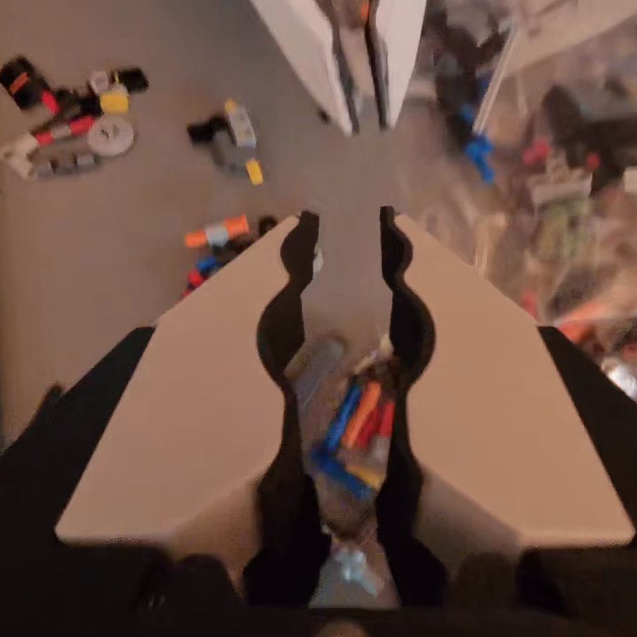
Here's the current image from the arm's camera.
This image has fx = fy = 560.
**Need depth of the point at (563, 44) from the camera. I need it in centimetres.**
21.6

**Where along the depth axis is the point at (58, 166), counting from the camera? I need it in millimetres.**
232

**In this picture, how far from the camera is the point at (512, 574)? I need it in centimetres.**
6.0

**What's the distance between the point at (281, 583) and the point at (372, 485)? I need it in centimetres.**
4.3

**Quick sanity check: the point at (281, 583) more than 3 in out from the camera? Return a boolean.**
true

